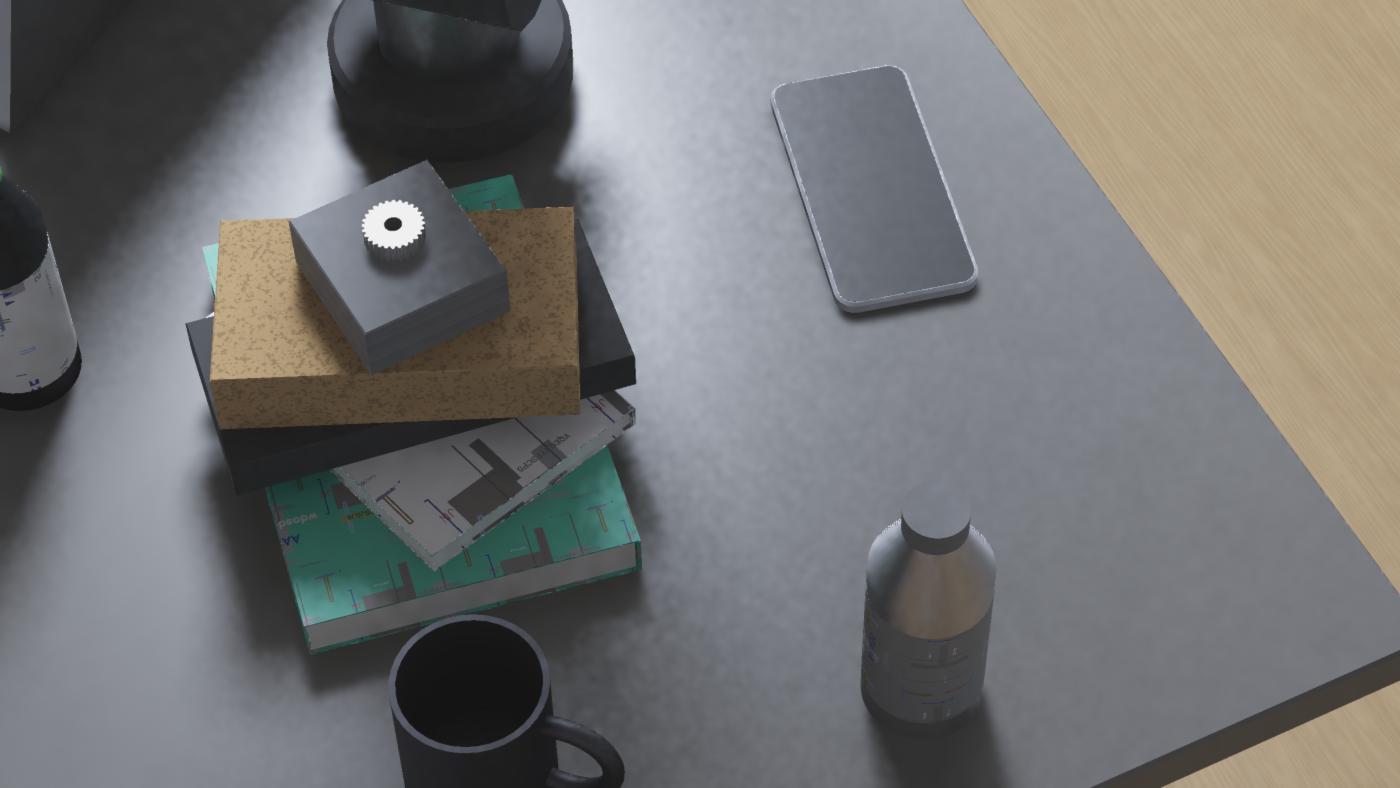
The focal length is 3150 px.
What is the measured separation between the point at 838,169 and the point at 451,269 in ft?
0.919

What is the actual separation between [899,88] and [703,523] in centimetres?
29.5

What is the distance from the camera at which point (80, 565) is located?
1.523m

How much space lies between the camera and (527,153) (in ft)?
5.502

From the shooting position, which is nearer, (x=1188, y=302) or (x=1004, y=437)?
(x=1004, y=437)

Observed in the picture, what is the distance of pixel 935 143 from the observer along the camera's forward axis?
1.678m

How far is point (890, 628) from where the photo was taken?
139.5cm

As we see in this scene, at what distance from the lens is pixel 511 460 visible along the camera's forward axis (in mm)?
1509

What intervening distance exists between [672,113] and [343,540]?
332 mm

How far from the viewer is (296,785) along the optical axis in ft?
4.755

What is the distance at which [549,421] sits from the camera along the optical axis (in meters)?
1.523

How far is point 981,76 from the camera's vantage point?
170.6 centimetres

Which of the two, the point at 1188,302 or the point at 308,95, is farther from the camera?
the point at 1188,302

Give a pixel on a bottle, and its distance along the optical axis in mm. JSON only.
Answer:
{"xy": [927, 616], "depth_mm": 1377}

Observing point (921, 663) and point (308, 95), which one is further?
point (308, 95)

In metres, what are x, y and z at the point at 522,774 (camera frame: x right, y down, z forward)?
(-0.079, 0.169, 1.395)

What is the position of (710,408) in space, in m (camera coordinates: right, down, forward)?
(0.005, 0.007, 1.575)

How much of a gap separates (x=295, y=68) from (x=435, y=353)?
309 millimetres
